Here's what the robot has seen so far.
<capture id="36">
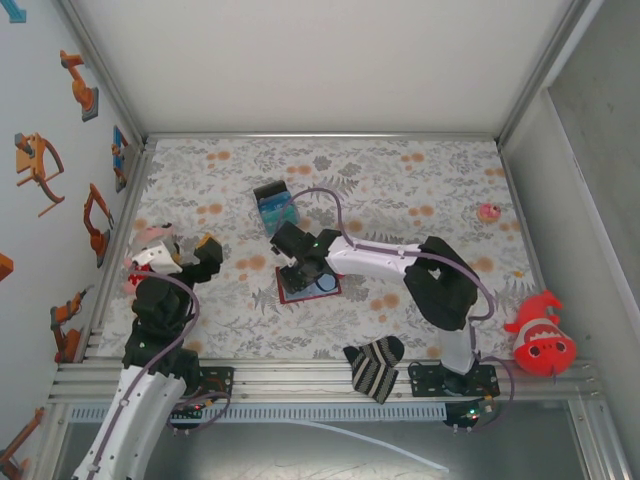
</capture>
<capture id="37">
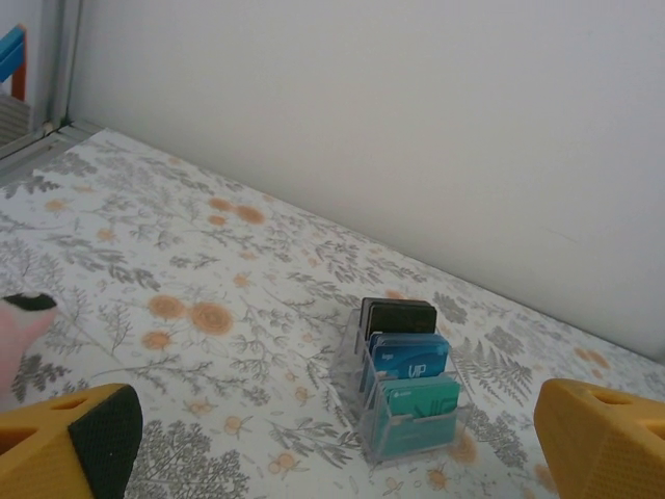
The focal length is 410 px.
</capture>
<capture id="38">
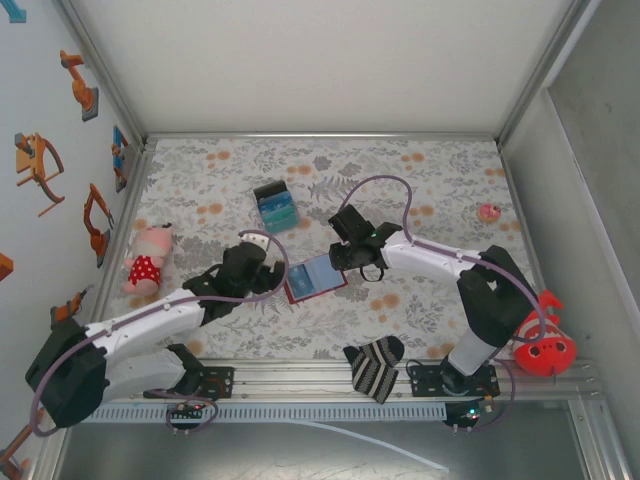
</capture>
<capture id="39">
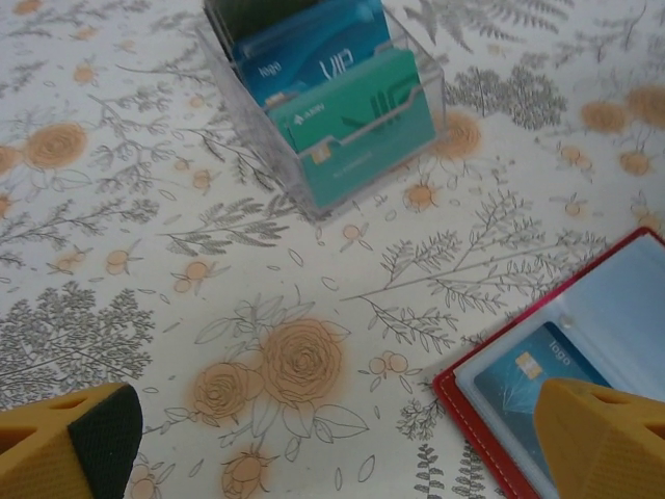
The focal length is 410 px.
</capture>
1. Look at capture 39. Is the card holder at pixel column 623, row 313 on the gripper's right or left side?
right
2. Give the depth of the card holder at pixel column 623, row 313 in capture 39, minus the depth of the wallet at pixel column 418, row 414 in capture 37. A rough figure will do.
-144 mm
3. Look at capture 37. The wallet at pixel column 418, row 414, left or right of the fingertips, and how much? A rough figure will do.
right: 74 mm
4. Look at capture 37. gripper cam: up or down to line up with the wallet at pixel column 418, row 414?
down
